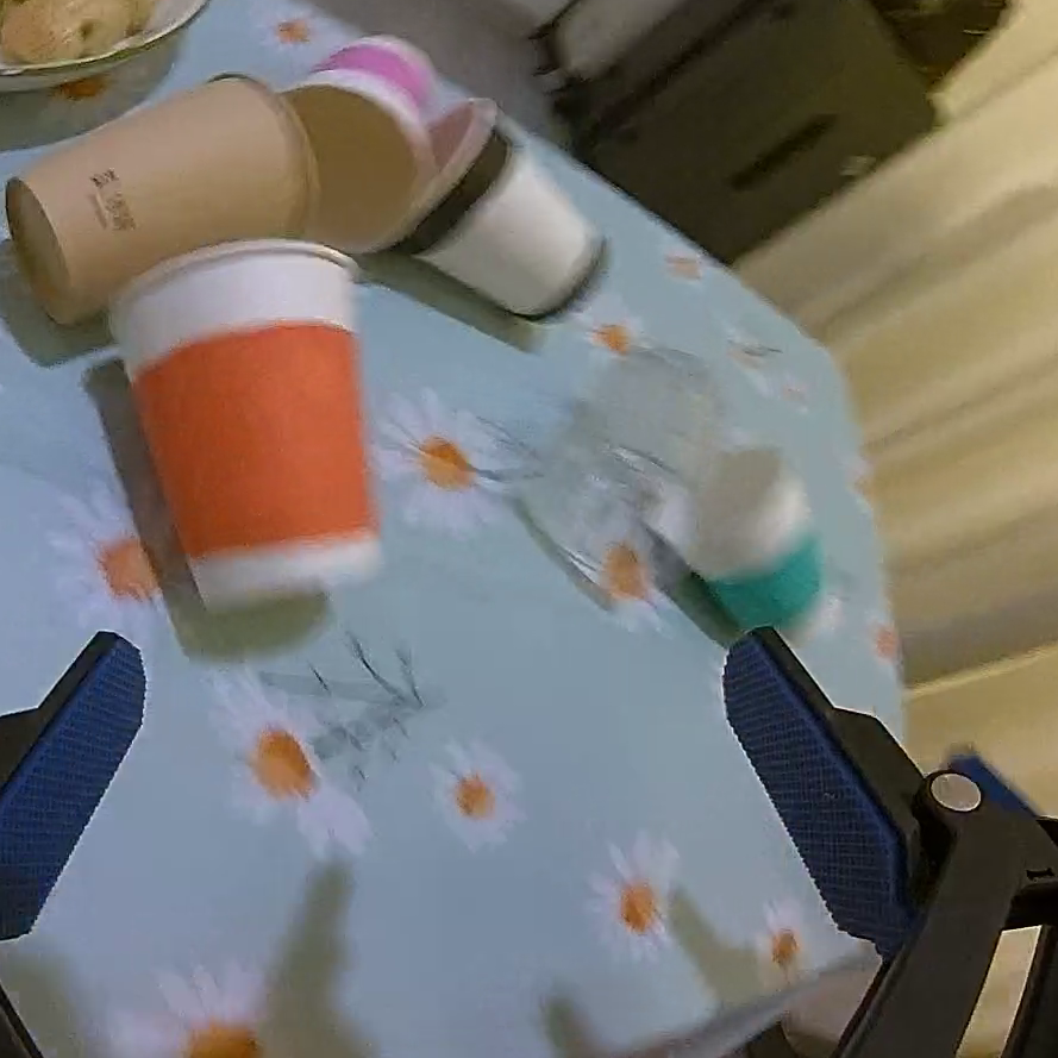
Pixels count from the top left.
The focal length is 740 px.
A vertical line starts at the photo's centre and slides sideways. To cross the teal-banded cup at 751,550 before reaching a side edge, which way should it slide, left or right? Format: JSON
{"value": "right"}

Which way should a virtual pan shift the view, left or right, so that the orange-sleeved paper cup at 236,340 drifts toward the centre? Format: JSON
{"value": "left"}

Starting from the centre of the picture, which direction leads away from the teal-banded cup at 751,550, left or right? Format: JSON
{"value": "left"}

